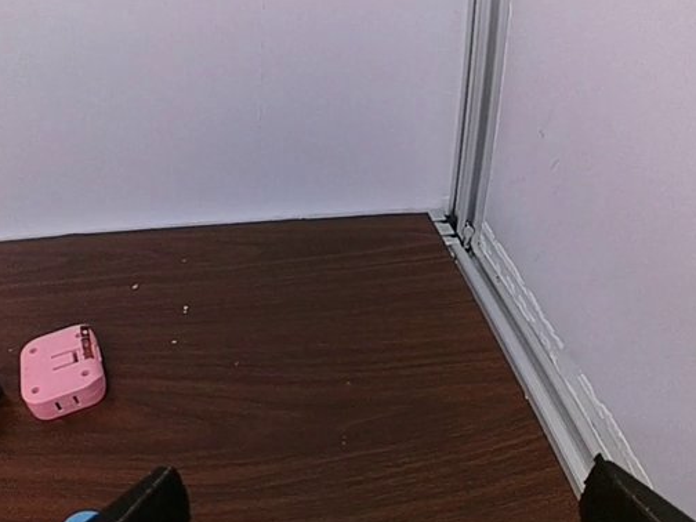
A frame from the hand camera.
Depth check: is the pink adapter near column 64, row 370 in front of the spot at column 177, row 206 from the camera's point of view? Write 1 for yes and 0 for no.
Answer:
1
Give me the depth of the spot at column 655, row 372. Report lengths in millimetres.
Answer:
222
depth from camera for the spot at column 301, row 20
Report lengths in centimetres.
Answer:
38.1
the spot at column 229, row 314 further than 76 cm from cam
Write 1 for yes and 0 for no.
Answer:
0
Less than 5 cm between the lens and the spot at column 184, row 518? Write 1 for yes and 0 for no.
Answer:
0
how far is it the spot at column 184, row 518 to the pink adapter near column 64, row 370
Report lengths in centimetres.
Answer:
21.5
